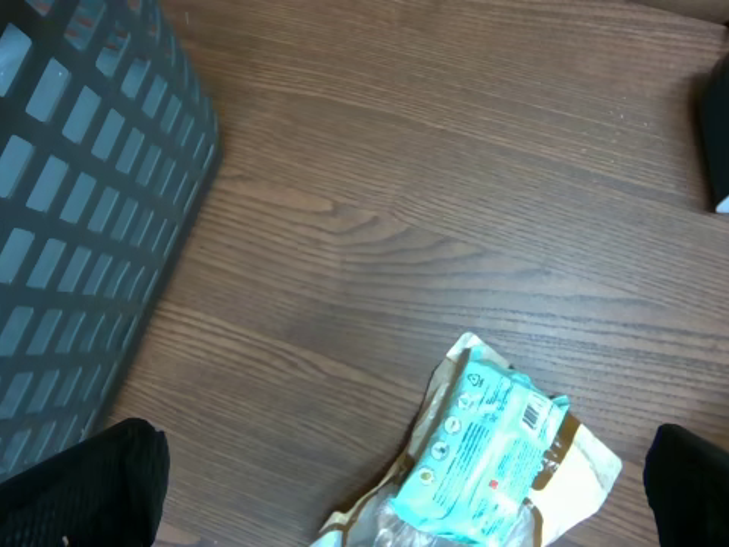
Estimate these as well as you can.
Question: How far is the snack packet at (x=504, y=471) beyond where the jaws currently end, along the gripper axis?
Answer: 6.7 in

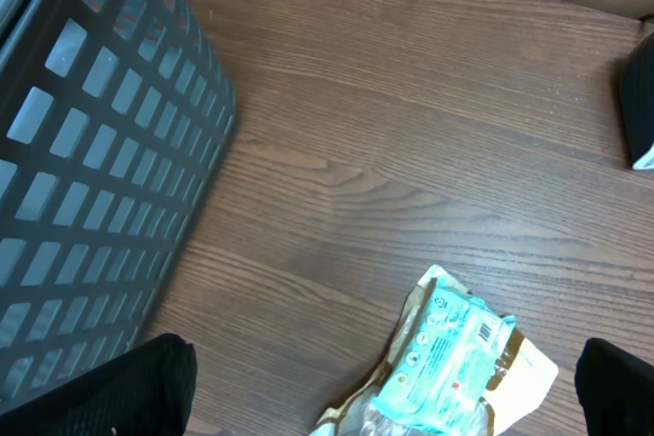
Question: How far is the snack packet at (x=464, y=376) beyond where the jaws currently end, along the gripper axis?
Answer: 6.7 in

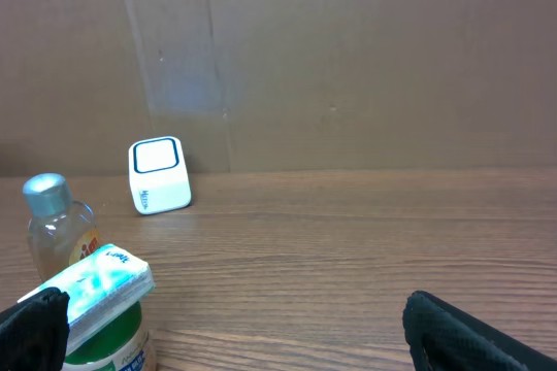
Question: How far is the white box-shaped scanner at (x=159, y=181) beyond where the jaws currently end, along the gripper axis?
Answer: 15.7 in

